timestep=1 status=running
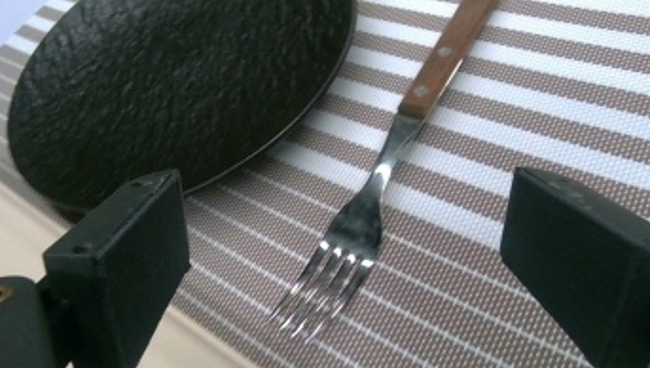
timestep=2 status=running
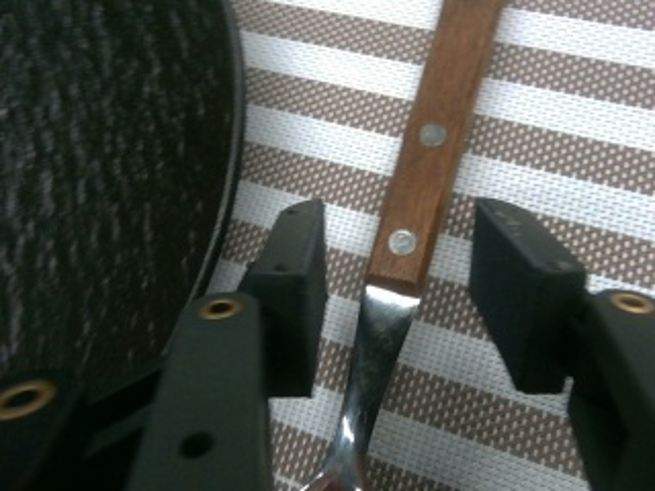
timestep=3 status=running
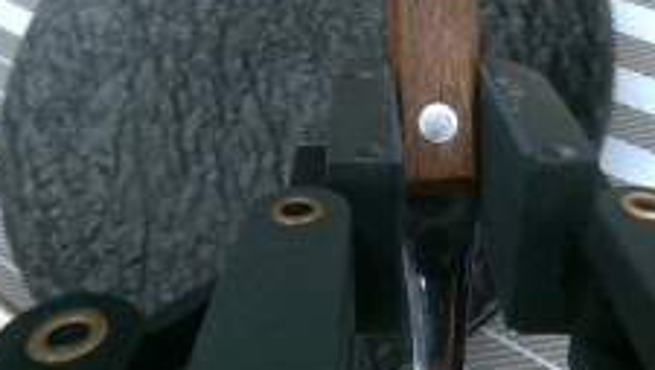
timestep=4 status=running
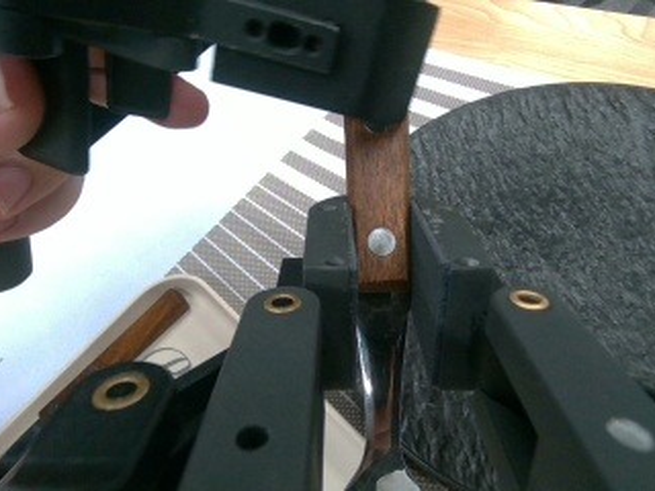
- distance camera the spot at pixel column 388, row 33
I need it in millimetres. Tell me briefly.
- Somewhere near 81 mm.
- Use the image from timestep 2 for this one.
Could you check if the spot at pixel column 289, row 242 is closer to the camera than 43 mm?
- nope
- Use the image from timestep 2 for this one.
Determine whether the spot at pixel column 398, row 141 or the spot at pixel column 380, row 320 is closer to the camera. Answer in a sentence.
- The spot at pixel column 380, row 320 is the nearer one.
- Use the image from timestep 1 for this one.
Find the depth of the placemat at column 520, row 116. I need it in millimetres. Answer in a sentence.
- The camera is 183 mm from the placemat at column 520, row 116.
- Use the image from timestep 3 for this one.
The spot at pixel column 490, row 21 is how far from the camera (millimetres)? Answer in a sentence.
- It's roughly 192 mm from the lens.
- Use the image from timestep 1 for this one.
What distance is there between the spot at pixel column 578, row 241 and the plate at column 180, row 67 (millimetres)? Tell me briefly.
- approx 224 mm
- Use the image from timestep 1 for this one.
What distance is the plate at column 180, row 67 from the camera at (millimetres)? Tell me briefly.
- 241 mm, roughly.
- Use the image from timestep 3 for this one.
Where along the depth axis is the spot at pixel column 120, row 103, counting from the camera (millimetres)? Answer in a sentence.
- Its depth is about 234 mm.
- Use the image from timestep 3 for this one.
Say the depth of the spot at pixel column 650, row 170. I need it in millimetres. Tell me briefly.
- Around 177 mm.
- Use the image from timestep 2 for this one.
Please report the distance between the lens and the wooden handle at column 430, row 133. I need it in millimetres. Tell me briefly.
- Close to 102 mm.
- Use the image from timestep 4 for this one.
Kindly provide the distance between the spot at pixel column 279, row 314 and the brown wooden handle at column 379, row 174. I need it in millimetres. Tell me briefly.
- Straight line: 34 mm.
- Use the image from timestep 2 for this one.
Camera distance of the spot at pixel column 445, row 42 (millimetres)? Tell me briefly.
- Close to 109 mm.
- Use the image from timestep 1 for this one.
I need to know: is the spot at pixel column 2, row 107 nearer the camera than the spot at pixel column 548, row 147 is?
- nope
